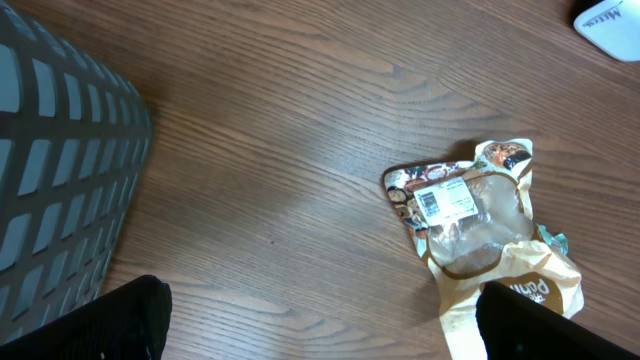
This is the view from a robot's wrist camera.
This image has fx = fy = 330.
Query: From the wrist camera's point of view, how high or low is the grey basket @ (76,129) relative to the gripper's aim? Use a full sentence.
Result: In tool coordinates, the vertical delta from the gripper's pointing axis to the grey basket is 0.024 m up.
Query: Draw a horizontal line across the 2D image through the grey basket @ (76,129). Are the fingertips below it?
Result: Yes.
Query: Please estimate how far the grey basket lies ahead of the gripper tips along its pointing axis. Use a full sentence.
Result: Looking down the gripper's axis, the fingertips are behind the grey basket by 0.087 m.
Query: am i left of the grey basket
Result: No.
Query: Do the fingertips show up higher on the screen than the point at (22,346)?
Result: Yes.
